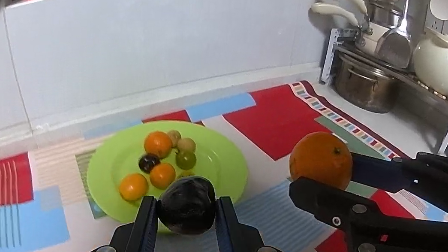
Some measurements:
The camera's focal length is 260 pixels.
Range to the small orange at x=161, y=175? It's roughly 33.3 centimeters from the lens.
Judging by the image, how wide do you think the dark fruit at x=185, y=208 is? Something like 2.6 centimeters.
whats closer to the camera the green plate at x=221, y=162 or the dark fruit at x=185, y=208 The closer one is the dark fruit.
